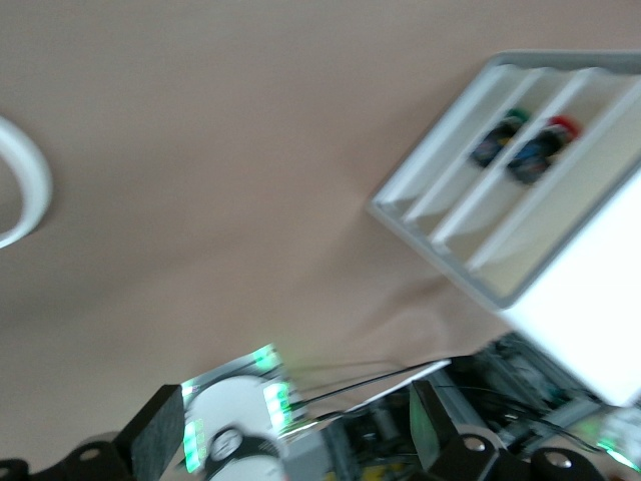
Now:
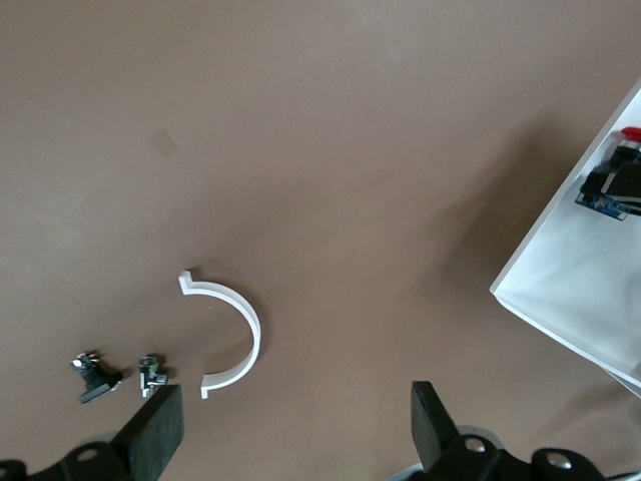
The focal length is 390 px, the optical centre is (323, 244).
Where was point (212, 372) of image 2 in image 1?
out of view
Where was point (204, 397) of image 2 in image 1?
out of view
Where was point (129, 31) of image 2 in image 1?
out of view
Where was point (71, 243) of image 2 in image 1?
out of view
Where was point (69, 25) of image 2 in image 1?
out of view
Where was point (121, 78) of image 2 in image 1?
out of view
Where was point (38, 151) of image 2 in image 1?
out of view
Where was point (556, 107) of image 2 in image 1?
out of view
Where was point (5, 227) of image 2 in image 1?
out of view
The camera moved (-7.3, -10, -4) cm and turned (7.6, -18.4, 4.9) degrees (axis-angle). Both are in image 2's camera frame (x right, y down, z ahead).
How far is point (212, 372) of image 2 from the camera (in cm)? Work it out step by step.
Match in image 1: out of view, so can't triangulate
Depth by eye ≈ 57.1 cm
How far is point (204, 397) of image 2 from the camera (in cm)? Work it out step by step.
Match in image 1: out of view, so can't triangulate
Depth by eye ≈ 57.0 cm
